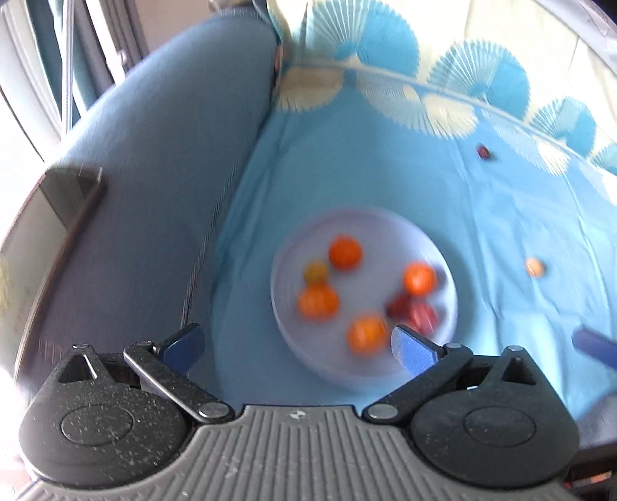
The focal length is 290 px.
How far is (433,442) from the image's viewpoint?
0.151 feet

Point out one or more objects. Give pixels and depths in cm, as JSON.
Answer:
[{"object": "flat dark slab", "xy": [66, 200], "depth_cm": 15.1}]

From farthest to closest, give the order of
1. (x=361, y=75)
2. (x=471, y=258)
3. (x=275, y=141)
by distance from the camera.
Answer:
(x=361, y=75) → (x=275, y=141) → (x=471, y=258)

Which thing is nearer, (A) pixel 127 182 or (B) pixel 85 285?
(B) pixel 85 285

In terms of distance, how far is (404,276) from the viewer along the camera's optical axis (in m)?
0.302

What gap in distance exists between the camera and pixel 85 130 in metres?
0.194

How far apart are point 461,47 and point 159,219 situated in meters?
0.622

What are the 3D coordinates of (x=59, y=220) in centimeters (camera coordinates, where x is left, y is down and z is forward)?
(16.6, -2.5, 14.4)

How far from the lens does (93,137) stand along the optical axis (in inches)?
7.45

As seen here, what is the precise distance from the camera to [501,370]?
0.070m

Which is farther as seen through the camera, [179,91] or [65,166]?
[179,91]

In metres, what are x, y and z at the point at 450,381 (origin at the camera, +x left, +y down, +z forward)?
(-0.045, 0.037, 0.072)

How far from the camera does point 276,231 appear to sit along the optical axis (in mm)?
340

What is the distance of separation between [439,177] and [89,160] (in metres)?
0.445

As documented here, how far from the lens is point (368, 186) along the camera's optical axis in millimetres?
381

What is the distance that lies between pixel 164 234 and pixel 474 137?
55.4 cm

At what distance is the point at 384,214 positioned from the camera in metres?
0.323

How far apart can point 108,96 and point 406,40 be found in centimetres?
52.4
